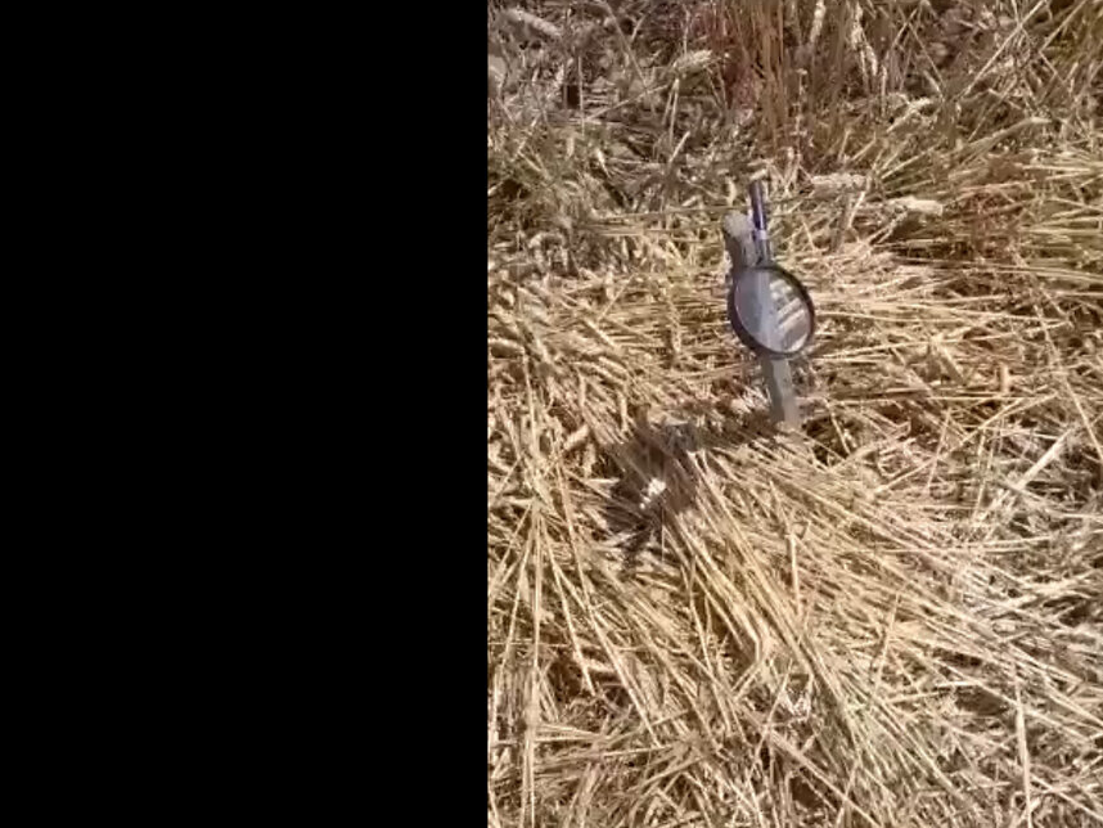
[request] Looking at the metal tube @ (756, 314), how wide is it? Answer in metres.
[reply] 0.039
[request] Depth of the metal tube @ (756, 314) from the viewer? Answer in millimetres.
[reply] 2243
